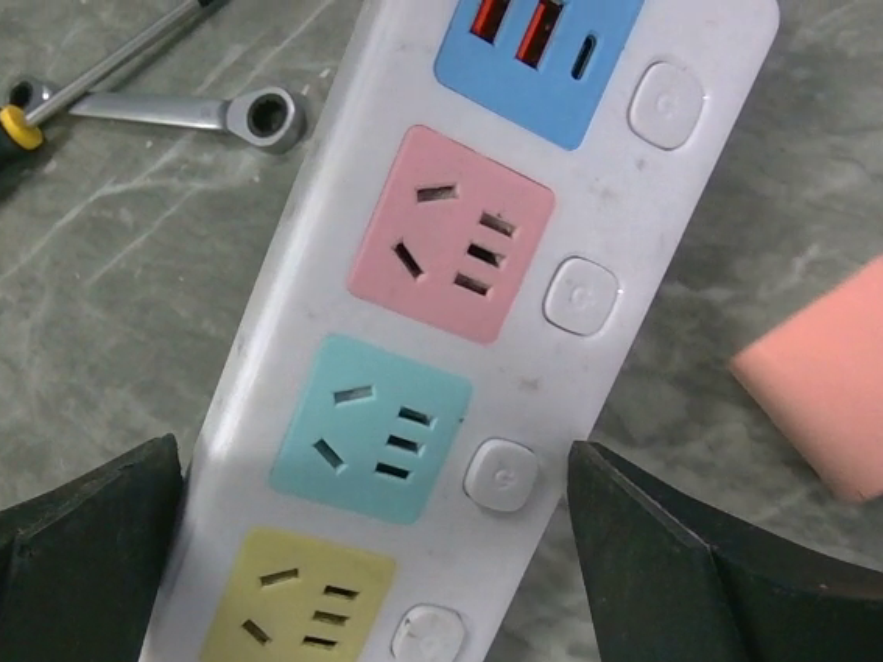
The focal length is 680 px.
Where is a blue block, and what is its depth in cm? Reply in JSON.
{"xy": [374, 424], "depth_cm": 13.5}
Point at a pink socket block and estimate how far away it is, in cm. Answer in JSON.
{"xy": [461, 214], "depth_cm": 13.0}
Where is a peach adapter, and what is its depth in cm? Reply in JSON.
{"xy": [860, 373], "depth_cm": 14.9}
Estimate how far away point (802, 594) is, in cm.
6.3
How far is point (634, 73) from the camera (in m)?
0.132
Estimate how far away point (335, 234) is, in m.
0.125
